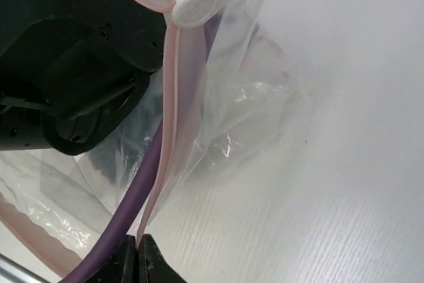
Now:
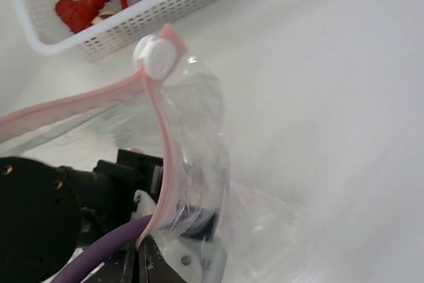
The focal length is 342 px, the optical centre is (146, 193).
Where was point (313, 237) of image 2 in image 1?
[320, 159]
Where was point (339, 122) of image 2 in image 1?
[306, 12]
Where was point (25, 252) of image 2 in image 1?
moved
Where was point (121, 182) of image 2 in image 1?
moved
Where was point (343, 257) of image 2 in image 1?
[364, 170]
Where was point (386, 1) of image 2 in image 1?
out of view
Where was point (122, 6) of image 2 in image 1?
out of view
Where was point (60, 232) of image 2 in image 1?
moved
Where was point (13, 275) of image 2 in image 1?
moved
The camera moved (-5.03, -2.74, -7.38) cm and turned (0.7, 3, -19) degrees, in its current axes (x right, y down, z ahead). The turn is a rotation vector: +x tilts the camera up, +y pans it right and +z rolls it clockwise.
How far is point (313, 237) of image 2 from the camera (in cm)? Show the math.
Match in image 1: (320, 159)
Lens distortion: small
With the camera's turn undone = (320, 159) rotated by (-0.7, -3, 19) degrees = (299, 218)
Parallax in y = 218 − 237 = -19 px
Pixels from centre = 218 − 193 = 25 px
Depth = (focal length × move down − pixels from centre × move ahead) ÷ parallax = (342 × (-2.74) − 25 × (-7.38)) ÷ (-19) = (-937.08 − (-184.5)) ÷ (-19) = -752.58 ÷ (-19) = 39.6 cm
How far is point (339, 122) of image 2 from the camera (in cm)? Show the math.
Match in image 1: (306, 12)
Lens distortion: small
With the camera's turn undone = (306, 12) rotated by (-0.7, -3, 19) degrees = (332, 79)
Parallax in y = 79 − 122 = -43 px
Pixels from centre = 79 − 193 = -114 px
Depth = (focal length × move down − pixels from centre × move ahead) ÷ parallax = (342 × (-2.74) − (-114) × (-7.38)) ÷ (-43) = (-937.08 − 841.32) ÷ (-43) = -1778.4 ÷ (-43) = 41.4 cm
